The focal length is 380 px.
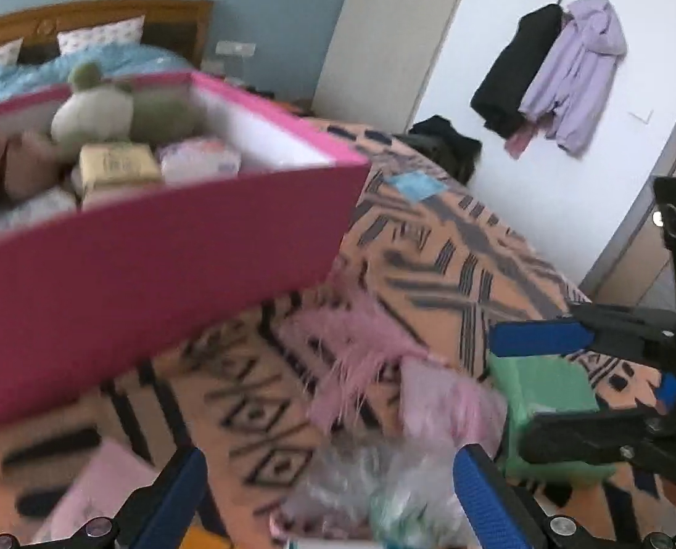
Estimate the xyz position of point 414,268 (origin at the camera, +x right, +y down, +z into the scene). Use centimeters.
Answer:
(7.1, -0.6, 34.8)

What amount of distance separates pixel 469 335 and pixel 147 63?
164.3 cm

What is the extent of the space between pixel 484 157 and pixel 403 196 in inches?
53.51

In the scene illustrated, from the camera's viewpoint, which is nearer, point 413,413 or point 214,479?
point 214,479

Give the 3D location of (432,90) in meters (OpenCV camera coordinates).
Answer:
(0.478, -0.970, 1.769)

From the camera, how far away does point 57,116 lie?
0.220 m

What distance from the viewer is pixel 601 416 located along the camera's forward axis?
0.342 ft

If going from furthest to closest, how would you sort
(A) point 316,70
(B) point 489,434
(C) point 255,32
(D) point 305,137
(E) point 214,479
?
(A) point 316,70 > (C) point 255,32 > (D) point 305,137 > (B) point 489,434 > (E) point 214,479

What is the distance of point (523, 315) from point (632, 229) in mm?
1230

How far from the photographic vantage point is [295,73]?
89.38 inches

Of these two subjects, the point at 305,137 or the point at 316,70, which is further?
the point at 316,70

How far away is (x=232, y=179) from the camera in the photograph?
15.2 centimetres

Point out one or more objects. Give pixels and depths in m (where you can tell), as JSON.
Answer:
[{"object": "pink card", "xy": [100, 500], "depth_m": 0.112}, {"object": "pink storage box", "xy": [95, 285], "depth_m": 0.128}, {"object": "green box", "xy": [546, 390], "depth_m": 0.233}, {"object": "clear plastic bag", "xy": [359, 488]}]

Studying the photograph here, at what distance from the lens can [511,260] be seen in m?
0.445

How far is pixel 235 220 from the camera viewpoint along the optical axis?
16.9 centimetres

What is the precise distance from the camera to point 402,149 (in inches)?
26.95

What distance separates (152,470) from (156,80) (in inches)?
12.91

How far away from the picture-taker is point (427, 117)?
72.11 inches
